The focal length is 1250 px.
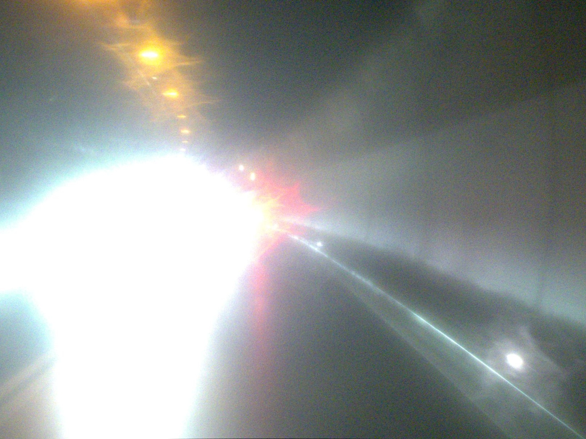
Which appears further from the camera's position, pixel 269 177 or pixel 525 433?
pixel 269 177

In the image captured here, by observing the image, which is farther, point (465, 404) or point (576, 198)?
point (576, 198)

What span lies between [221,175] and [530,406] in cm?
2149

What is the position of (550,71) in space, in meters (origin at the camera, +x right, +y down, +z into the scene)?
(2.95, -1.69, 14.45)

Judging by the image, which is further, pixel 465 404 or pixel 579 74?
pixel 579 74

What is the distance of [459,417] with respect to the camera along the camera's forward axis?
904 centimetres

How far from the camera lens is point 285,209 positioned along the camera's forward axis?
97.2 ft

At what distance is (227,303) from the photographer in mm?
29382

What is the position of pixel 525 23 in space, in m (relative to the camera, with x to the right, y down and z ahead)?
(2.80, -2.35, 15.15)

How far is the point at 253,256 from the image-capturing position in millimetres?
29579

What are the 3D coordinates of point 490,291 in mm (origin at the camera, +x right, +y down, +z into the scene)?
(2746, 992, 17492)

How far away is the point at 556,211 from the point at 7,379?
24.0 ft

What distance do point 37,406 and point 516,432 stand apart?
11.5ft

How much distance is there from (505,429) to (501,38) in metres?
9.09

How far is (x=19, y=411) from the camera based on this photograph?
9090 millimetres

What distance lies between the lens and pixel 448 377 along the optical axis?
10.4 m

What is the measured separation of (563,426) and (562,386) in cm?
142

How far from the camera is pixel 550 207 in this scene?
14986mm

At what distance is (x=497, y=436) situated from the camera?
826 centimetres

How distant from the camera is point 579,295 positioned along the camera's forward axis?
42.5 ft

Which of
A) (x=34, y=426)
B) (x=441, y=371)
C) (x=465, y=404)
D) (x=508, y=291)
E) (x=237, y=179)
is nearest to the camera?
(x=34, y=426)

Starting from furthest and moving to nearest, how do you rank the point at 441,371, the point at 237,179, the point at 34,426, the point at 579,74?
the point at 237,179 > the point at 579,74 > the point at 441,371 > the point at 34,426

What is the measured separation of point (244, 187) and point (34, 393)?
786 inches
